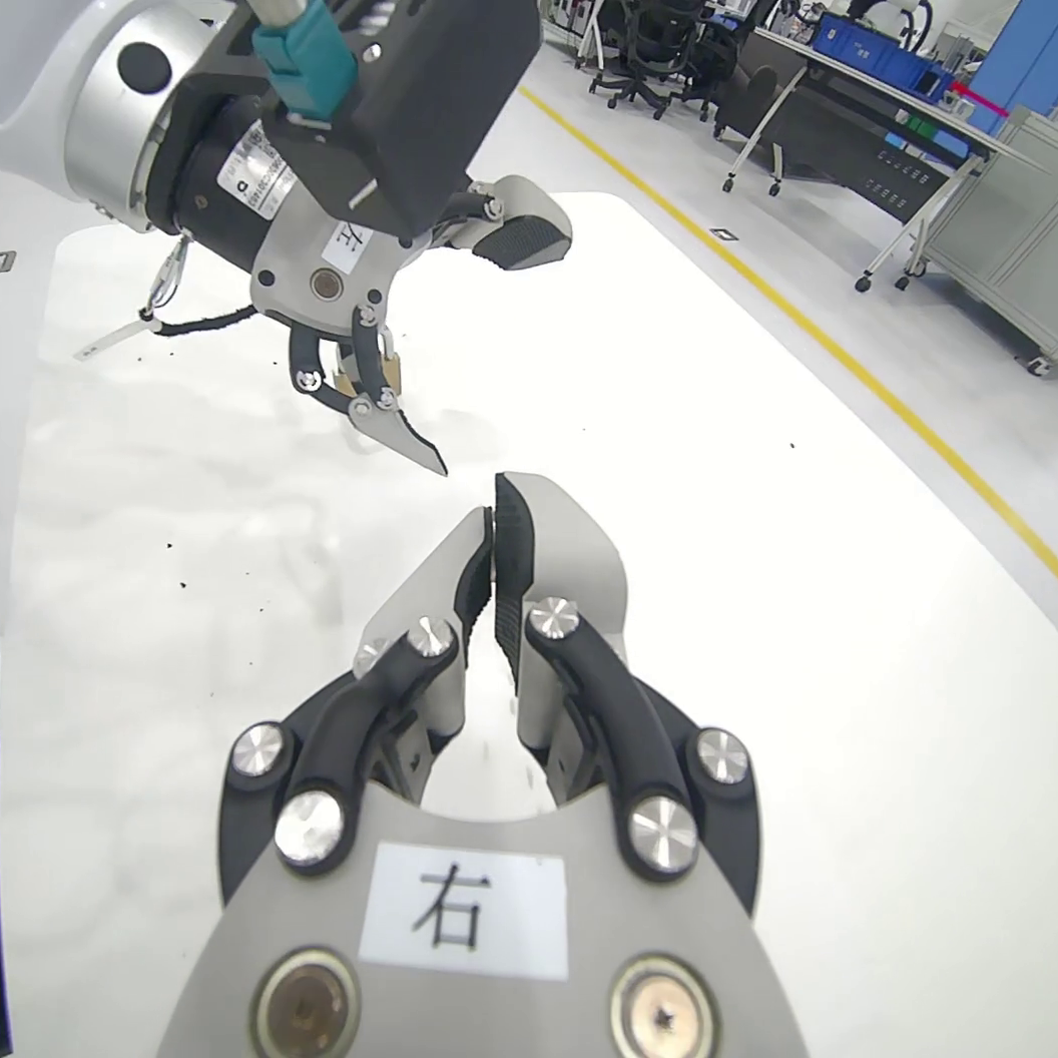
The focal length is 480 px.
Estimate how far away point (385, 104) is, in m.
0.096
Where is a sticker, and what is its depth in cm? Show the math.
Pixel: (251, 165)
Edges: (232, 149), (289, 189)
Size in pixels = √((289 − 232)² + (189 − 149)²) = 70 px
Real size ≈ 2.3 cm
Depth = focal length × real size / size in pixels = 480 × 2.3 / 70 = 15.8 cm
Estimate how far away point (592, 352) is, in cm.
39.3
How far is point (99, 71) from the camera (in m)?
0.134
